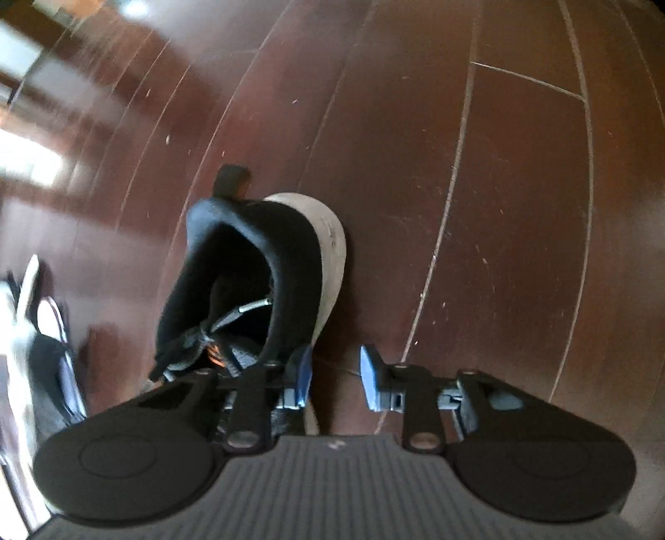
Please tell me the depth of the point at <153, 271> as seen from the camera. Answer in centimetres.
33 centimetres
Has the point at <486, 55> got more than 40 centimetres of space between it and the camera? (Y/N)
N
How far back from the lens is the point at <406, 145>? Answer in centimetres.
27 centimetres
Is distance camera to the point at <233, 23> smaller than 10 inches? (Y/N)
N
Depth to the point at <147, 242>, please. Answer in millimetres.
341 millimetres
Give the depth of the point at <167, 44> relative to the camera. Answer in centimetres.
41 centimetres
